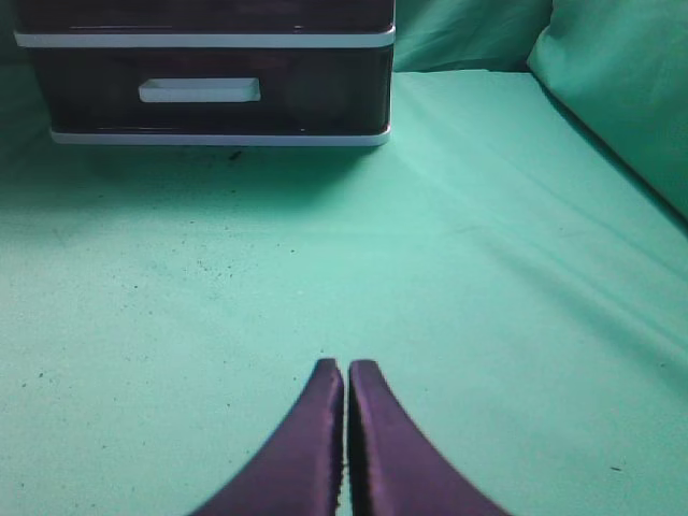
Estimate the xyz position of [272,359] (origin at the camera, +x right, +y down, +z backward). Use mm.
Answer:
(-41, 67, -292)

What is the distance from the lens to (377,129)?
18.93 inches

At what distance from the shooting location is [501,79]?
0.618 metres

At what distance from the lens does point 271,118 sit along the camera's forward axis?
1.580ft

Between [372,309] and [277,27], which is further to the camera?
[277,27]

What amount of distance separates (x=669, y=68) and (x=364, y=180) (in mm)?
240

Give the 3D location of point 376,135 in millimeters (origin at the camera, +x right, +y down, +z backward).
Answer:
(28, -94, -483)

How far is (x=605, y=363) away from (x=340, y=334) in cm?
14.3

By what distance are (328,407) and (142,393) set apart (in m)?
0.218

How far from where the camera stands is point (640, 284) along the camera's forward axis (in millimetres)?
329

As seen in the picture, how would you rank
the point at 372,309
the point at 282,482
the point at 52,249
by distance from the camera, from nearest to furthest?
the point at 282,482 < the point at 372,309 < the point at 52,249

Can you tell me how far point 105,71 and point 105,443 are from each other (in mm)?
333

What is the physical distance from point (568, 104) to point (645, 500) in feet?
1.350

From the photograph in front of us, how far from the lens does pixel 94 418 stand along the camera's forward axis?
0.266m

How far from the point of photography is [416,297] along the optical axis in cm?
32.7

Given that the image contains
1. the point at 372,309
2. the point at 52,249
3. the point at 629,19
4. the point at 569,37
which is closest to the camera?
the point at 372,309

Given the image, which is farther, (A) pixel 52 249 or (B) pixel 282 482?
(A) pixel 52 249

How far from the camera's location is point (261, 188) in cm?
43.6

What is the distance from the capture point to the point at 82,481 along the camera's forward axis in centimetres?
23.9

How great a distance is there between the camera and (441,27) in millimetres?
638

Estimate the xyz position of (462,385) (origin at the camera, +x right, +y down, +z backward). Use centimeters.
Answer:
(6.0, 7.6, -27.4)

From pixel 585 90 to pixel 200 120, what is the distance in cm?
36.4
